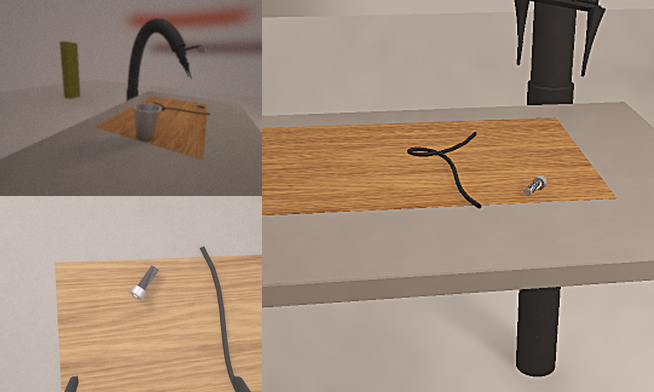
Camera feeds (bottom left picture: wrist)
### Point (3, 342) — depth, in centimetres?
~26.1 cm

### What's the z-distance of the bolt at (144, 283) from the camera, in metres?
~0.279 m

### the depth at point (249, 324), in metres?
~0.311 m

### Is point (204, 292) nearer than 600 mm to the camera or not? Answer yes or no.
yes

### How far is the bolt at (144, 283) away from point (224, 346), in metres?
~0.133 m

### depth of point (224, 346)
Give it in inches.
~11.7 in

